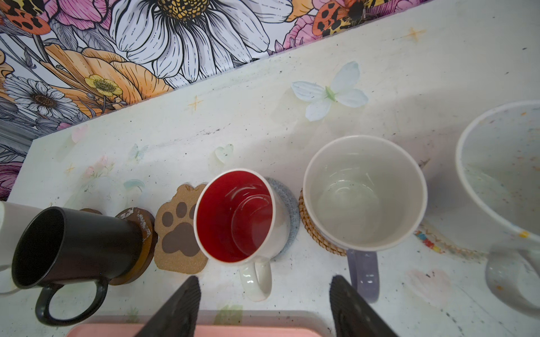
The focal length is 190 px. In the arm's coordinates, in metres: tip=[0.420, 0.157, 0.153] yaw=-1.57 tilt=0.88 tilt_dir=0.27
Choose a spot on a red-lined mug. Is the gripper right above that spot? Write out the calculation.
Red-lined mug: at (236, 215)
Spot straight below the gripper: (303, 267)
Error right in the image: about -0.082 m
Error up in the image: about 0.058 m
Image right, in the arm's axes = (cos(yaw), sin(yaw)) = (cos(-1.57), sin(-1.57)) = (0.001, -1.000)
Image up, in the arm's axes = (-sin(yaw), cos(yaw)) = (1.000, 0.001)
Move = error right * image right + error up * image up = -0.082 * (0.001, -1.000) + 0.058 * (1.000, 0.001) = (0.058, 0.082) m
Target = tip + move = (0.420, 0.157) + (0.058, 0.082) = (0.478, 0.239) m
Distance to move = sqrt(0.058^2 + 0.082^2) = 0.100 m
Lined up (within 0.02 m)? 0.100 >= 0.02, so no
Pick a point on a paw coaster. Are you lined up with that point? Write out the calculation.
Paw coaster: at (178, 233)
Spot straight below the gripper: (303, 267)
Error right in the image: about -0.179 m
Error up in the image: about 0.040 m
Image right, in the arm's axes = (cos(yaw), sin(yaw)) = (cos(-1.57), sin(-1.57)) = (0.001, -1.000)
Image up, in the arm's axes = (-sin(yaw), cos(yaw)) = (1.000, 0.001)
Move = error right * image right + error up * image up = -0.179 * (0.001, -1.000) + 0.040 * (1.000, 0.001) = (0.040, 0.179) m
Target = tip + move = (0.420, 0.157) + (0.040, 0.179) = (0.460, 0.336) m
Distance to move = sqrt(0.040^2 + 0.179^2) = 0.183 m
Lined up (within 0.02 m)? 0.183 >= 0.02, so no
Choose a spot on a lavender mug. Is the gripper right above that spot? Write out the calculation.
Lavender mug: at (365, 192)
Spot straight below the gripper: (303, 267)
Error right in the image: about 0.077 m
Error up in the image: about 0.076 m
Image right, in the arm's axes = (cos(yaw), sin(yaw)) = (cos(-1.57), sin(-1.57)) = (0.001, -1.000)
Image up, in the arm's axes = (-sin(yaw), cos(yaw)) = (1.000, 0.001)
Move = error right * image right + error up * image up = 0.077 * (0.001, -1.000) + 0.076 * (1.000, 0.001) = (0.076, -0.077) m
Target = tip + move = (0.420, 0.157) + (0.076, -0.077) = (0.496, 0.080) m
Distance to move = sqrt(0.076^2 + (-0.077)^2) = 0.108 m
Lined up (within 0.02 m)? 0.108 >= 0.02, so no
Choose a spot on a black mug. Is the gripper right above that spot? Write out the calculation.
Black mug: at (76, 248)
Spot straight below the gripper: (303, 267)
Error right in the image: about -0.234 m
Error up in the image: about 0.018 m
Image right, in the arm's axes = (cos(yaw), sin(yaw)) = (cos(-1.57), sin(-1.57)) = (0.001, -1.000)
Image up, in the arm's axes = (-sin(yaw), cos(yaw)) = (1.000, 0.001)
Move = error right * image right + error up * image up = -0.234 * (0.001, -1.000) + 0.018 * (1.000, 0.001) = (0.018, 0.234) m
Target = tip + move = (0.420, 0.157) + (0.018, 0.234) = (0.438, 0.391) m
Distance to move = sqrt(0.018^2 + 0.234^2) = 0.235 m
Lined up (within 0.02 m)? 0.235 >= 0.02, so no
